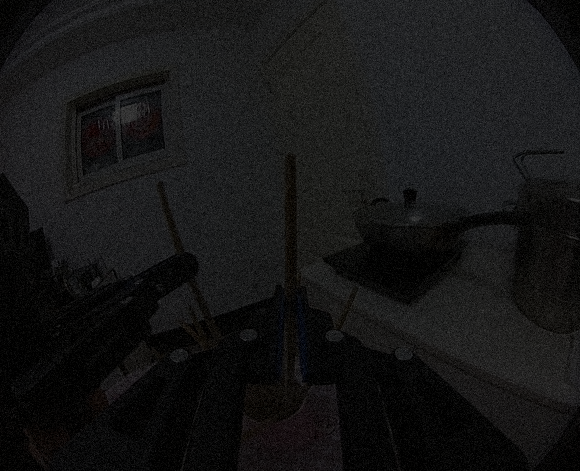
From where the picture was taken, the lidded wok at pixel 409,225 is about 402 millimeters away.
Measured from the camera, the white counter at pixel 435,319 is 314 millimeters away.
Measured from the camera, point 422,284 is 371 millimeters away.
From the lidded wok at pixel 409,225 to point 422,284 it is 121 millimeters.
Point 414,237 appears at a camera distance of 407 millimeters.
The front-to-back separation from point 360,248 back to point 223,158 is 873 millimeters.
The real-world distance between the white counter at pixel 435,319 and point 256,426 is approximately 330 millimeters.
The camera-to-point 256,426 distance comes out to 171 millimeters.
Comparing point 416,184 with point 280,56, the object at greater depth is point 280,56.
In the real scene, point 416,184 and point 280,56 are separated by 1262 millimeters, point to point.
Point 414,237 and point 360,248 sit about 210 millimeters from each other.
